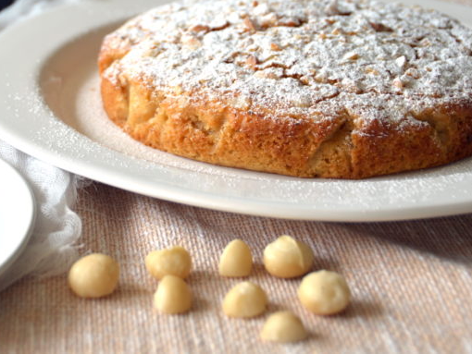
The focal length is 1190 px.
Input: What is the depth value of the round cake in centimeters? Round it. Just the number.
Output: 59
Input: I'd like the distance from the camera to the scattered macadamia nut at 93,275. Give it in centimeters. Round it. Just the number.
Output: 51
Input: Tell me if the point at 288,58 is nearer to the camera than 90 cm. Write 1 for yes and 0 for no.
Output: 1
